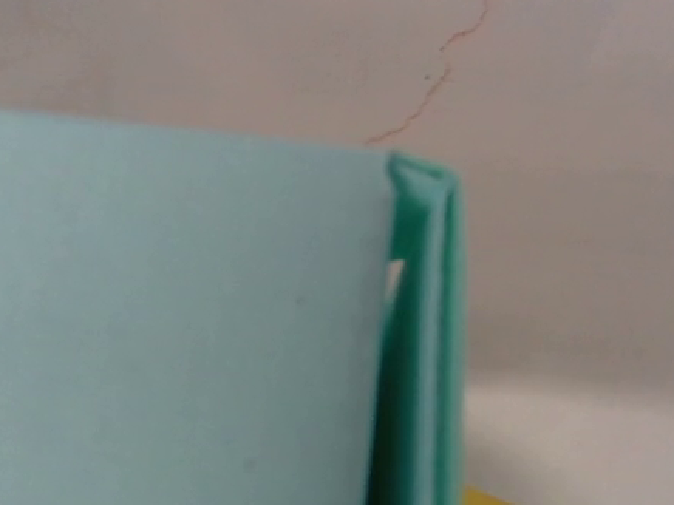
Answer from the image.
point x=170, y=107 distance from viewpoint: 7.5 inches.
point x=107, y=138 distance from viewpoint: 2.5 inches.
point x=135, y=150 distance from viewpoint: 2.4 inches.
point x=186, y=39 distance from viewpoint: 7.6 inches.
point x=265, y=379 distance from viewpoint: 2.1 inches.
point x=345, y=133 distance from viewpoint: 7.1 inches.
